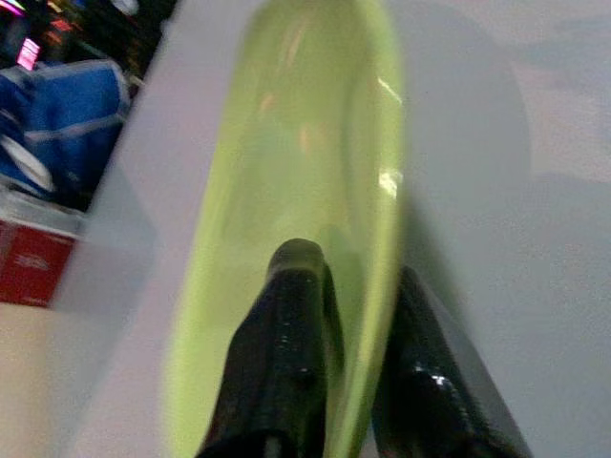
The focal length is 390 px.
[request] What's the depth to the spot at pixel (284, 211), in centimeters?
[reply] 15.6 cm.
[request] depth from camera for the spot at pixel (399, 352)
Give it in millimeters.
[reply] 61 mm.
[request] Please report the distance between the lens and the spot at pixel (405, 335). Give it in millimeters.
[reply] 63 mm.
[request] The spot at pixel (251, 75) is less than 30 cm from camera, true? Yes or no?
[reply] Yes.
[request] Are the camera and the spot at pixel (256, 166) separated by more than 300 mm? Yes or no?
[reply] No.
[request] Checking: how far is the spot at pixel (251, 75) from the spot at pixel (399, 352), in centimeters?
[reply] 15.2 cm.
